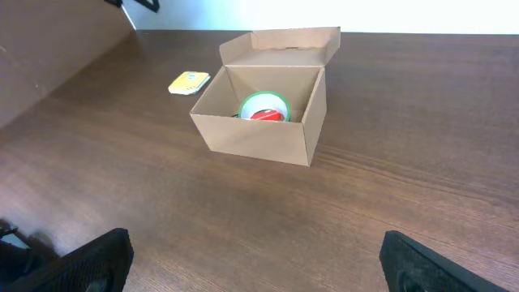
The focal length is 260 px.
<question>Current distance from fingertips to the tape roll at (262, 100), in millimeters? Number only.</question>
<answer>391</answer>
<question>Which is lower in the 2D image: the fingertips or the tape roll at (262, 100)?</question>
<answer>the fingertips</answer>
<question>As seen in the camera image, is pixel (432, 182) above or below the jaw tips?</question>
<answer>above</answer>
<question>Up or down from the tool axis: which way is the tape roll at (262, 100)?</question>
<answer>down</answer>
